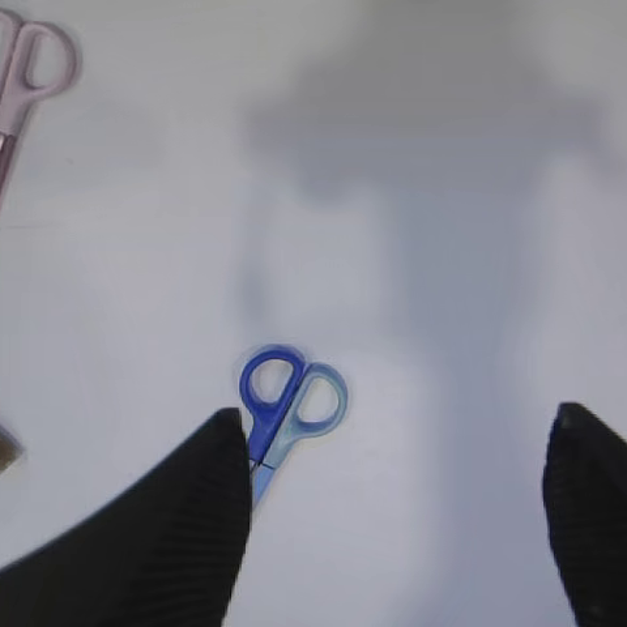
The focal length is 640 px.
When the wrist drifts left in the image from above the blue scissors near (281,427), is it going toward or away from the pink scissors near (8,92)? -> toward
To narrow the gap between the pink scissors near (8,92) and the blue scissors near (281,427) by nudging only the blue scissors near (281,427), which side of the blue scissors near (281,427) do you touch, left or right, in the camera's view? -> right
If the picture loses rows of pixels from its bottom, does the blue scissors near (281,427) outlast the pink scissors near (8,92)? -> no
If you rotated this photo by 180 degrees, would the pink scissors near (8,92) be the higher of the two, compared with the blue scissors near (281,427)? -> no
